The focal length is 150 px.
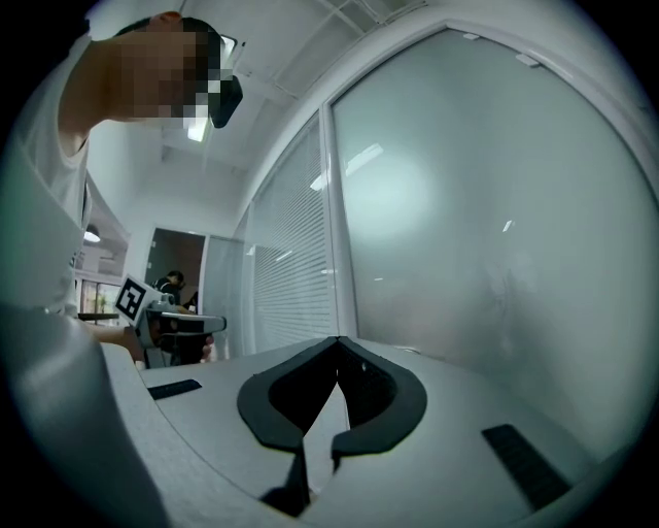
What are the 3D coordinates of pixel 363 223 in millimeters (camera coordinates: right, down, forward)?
(94, -113, 450)

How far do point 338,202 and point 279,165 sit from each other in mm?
852

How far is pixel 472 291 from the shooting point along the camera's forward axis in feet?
0.76

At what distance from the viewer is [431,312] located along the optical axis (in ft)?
0.94

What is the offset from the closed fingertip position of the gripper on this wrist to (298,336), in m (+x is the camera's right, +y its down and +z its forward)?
(-0.132, 0.254, 0.484)

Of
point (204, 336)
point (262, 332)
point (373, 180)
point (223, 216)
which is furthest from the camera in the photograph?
point (223, 216)

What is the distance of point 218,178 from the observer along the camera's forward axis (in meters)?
2.21

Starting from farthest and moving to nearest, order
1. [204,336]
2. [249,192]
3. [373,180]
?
[249,192] → [373,180] → [204,336]

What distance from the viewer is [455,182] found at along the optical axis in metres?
0.27

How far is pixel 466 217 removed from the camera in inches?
9.78

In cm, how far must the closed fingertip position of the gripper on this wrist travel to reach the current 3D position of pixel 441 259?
29.8

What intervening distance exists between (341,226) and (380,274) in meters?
0.20

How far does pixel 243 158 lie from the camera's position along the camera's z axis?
7.139ft

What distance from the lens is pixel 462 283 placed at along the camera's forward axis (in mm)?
246

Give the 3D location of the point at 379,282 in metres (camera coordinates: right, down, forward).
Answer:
(0.122, 0.054, 0.390)

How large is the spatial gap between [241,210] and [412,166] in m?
2.15

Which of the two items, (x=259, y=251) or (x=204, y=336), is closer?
(x=204, y=336)

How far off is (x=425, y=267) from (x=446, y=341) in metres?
0.16

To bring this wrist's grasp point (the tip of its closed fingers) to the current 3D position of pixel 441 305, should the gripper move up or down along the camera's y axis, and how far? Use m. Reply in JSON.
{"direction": "down", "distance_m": 0.037}

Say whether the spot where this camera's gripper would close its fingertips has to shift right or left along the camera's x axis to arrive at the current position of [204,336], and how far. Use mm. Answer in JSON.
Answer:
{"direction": "left", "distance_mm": 205}

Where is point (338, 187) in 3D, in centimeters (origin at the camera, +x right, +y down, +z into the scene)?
(2.2, -26.7, 53.0)

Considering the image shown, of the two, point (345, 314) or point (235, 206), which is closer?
point (345, 314)

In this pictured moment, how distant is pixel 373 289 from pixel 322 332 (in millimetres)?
227

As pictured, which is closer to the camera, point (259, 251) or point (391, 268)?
point (391, 268)

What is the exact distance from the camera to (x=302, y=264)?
2.028ft

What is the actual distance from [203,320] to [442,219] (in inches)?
18.99

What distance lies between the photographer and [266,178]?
3.880 feet
